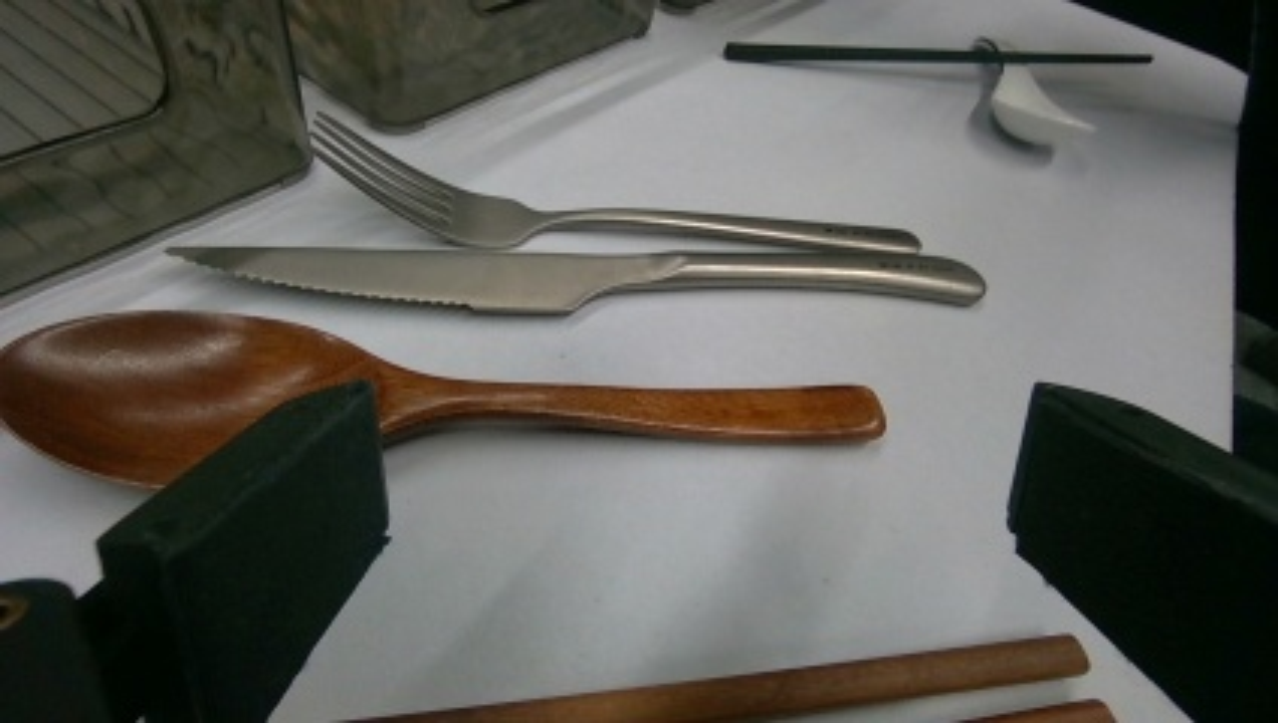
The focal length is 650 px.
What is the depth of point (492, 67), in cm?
22.7
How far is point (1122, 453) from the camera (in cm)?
6.9
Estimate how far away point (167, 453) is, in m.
0.117
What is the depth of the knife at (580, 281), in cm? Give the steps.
True span ≈ 21.2 cm
Opposite edges: (248, 278), (983, 286)
Span in the image = √((983 − 248)² + (286 − 278)²) = 735 px
Distance from the camera = focal length × true span ÷ span in the image = 650 × 21.2 ÷ 735 = 18.7 cm
